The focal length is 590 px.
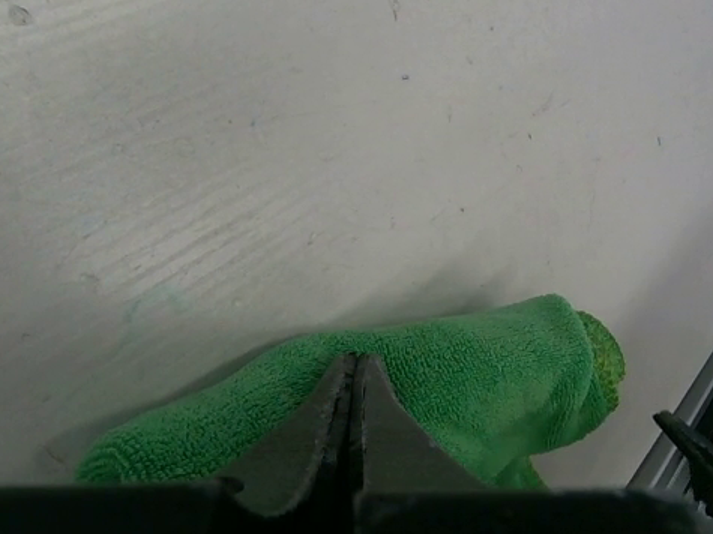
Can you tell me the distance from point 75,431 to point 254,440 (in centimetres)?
3.8

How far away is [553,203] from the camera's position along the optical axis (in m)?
0.23

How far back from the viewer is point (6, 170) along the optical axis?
0.11m

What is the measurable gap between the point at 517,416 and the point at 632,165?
170 millimetres

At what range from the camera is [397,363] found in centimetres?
14.9

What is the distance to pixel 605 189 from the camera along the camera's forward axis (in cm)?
25.7

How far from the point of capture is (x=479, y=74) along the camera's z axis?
195 mm

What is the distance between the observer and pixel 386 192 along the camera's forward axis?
17.4 centimetres

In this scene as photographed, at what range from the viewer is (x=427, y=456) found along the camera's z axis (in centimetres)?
8.3

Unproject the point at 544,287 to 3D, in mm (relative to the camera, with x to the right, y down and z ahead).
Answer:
(76, 8, 234)

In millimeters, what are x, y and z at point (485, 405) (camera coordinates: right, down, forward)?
(34, 36, 151)

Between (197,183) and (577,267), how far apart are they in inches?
6.86

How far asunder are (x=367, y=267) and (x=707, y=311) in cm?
28.8

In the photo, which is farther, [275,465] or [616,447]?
[616,447]

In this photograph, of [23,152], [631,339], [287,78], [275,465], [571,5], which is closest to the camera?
[275,465]

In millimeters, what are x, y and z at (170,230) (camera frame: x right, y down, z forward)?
(-42, -8, 134)

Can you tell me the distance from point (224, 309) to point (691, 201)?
0.29 meters

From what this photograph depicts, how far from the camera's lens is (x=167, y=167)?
132mm

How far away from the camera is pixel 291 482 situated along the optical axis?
7.5 cm

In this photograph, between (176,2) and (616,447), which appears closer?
(176,2)

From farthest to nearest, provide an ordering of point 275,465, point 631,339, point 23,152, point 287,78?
point 631,339 > point 287,78 > point 23,152 > point 275,465

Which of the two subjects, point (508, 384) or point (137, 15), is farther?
point (508, 384)

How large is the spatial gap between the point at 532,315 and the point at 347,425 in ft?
0.29
